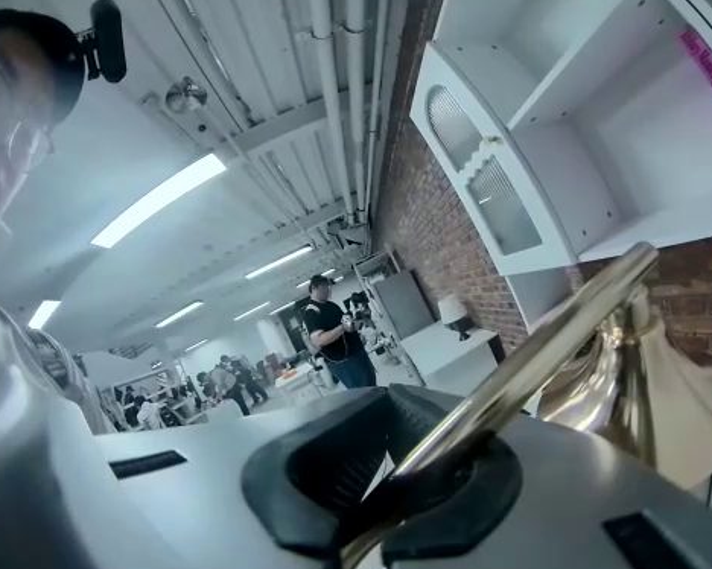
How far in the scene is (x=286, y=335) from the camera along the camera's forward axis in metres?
3.913

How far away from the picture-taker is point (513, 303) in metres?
1.134

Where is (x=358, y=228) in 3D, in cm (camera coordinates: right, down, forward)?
(2.8, -95.0, 386.5)

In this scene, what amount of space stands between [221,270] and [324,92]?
316.4 centimetres

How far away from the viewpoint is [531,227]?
1.425 ft

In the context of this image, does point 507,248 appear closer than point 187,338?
Yes

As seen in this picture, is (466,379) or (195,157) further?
(466,379)

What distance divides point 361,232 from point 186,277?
3024mm

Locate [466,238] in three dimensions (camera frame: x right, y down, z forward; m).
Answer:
(0.701, -0.296, 1.338)

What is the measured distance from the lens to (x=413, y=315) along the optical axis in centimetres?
278.6

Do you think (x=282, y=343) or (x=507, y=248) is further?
(x=282, y=343)

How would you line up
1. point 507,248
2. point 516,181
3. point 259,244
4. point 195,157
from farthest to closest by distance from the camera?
point 259,244 > point 195,157 > point 507,248 > point 516,181

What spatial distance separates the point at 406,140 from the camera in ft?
4.768

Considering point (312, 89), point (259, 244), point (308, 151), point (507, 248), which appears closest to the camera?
point (507, 248)

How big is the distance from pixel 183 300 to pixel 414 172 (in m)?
4.001

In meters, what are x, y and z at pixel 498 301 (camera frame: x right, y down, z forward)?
(0.903, 0.122, 1.295)

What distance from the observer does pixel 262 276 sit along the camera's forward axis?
12.673ft

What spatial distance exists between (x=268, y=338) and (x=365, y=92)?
3781 mm

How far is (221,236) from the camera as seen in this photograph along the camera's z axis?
291.7cm

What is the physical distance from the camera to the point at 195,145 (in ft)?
4.541

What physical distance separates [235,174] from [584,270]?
2.626 metres

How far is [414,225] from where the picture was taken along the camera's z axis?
213.3cm

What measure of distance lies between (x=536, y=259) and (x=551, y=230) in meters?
0.104
